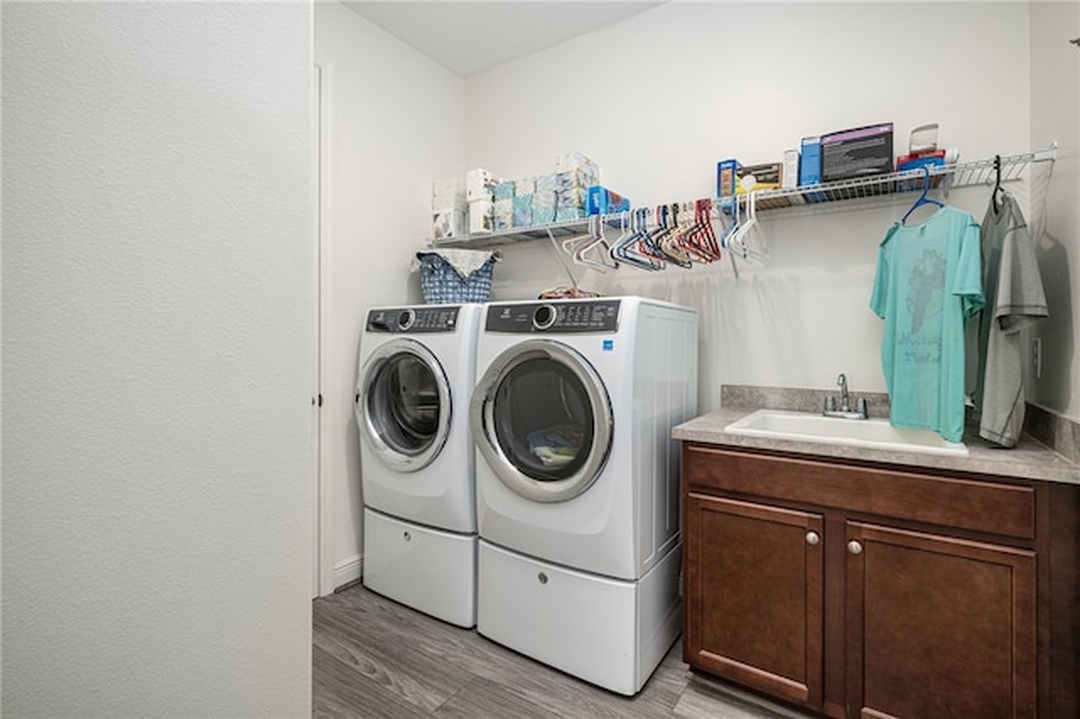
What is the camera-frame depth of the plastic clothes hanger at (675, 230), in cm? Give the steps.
Edges: (666, 205), (680, 267)
Real span across the view ≈ 25.9 cm
Span in the image = √((680 - 666)² + (267 - 205)²) = 64 px
Focal length ≈ 530 px
Distance = focal length × real span / span in the image = 530 × 25.9 / 64 = 214.5 cm
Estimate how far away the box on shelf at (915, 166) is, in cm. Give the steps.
Edges: (896, 165), (944, 165)
Real span across the view ≈ 16.7 cm
Span in the image = 944 - 896 = 48 px
Distance = focal length × real span / span in the image = 530 × 16.7 / 48 = 184.4 cm
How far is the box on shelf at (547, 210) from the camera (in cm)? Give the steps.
Edges: (545, 191), (545, 225)
Real span across the view ≈ 16.1 cm
Span in the image = 225 - 191 = 34 px
Distance = focal length × real span / span in the image = 530 × 16.1 / 34 = 251.0 cm
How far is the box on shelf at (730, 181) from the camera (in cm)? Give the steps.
Edges: (729, 158), (727, 210)
Real span across the view ≈ 21.3 cm
Span in the image = √((729 - 727)² + (210 - 158)²) = 52 px
Distance = focal length × real span / span in the image = 530 × 21.3 / 52 = 217.1 cm
